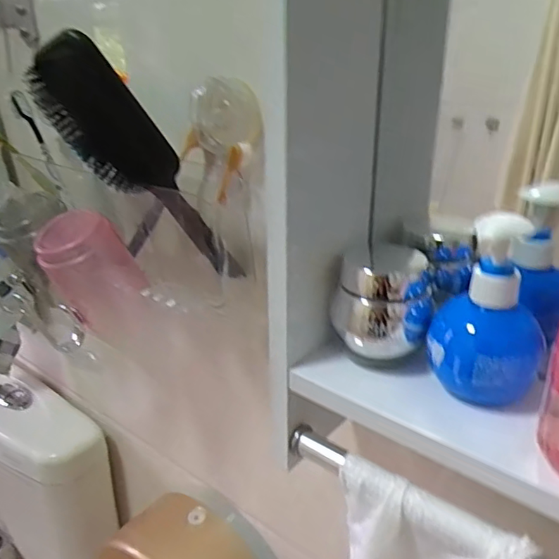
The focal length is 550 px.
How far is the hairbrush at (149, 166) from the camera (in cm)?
45.4
